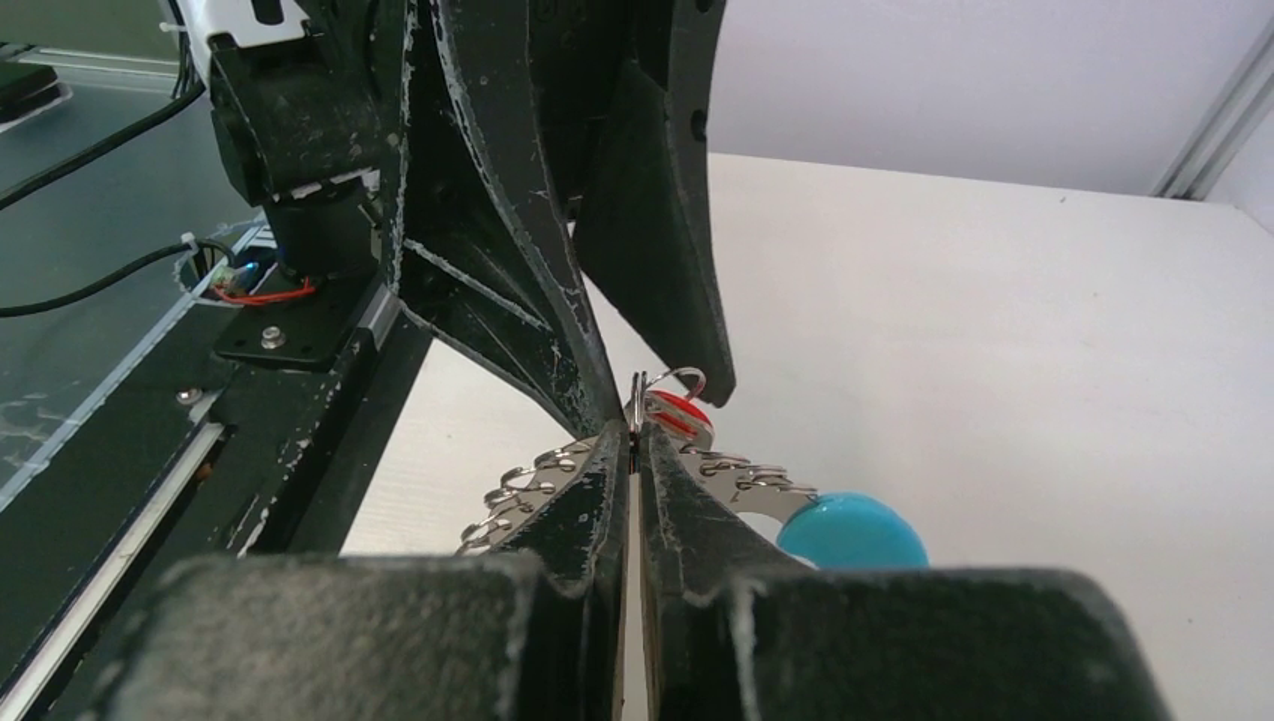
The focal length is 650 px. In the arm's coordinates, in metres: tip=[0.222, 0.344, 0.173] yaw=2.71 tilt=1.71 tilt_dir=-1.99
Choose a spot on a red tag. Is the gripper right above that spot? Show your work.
Red tag: at (676, 409)
Going straight down, the gripper lands at: (617, 700)
Error right in the picture: about 0.012 m
Error up in the picture: about 0.021 m
Picture right, in the arm's axes = (cos(yaw), sin(yaw)) = (cos(2.71), sin(2.71)) = (-0.908, 0.418)
Picture up, in the arm's axes = (-sin(yaw), cos(yaw)) = (-0.418, -0.908)
Move = error right * picture right + error up * picture up = 0.012 * (-0.908, 0.418) + 0.021 * (-0.418, -0.908) = (-0.020, -0.014) m
Target = tip + move = (0.222, 0.344) + (-0.020, -0.014) = (0.202, 0.330) m
Distance to move = sqrt((-0.020)^2 + (-0.014)^2) = 0.024 m
Lined up (within 0.02 m)? 0.024 >= 0.02, so no
